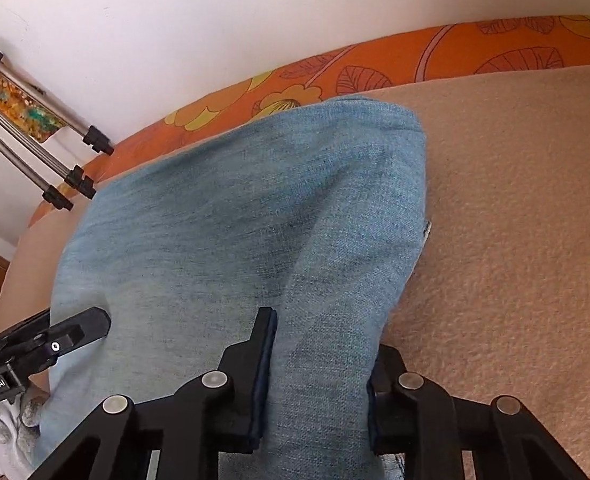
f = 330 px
estimated 3D distance, the point at (x=401, y=159) to the point at (x=115, y=299) = 18.6 cm
less depth (the point at (x=382, y=15) vs the point at (x=401, y=159)) = The point at (x=401, y=159)
the point at (x=207, y=87) vs the point at (x=115, y=299) closest = The point at (x=115, y=299)
the point at (x=214, y=385) vs the point at (x=40, y=169) closest = The point at (x=214, y=385)
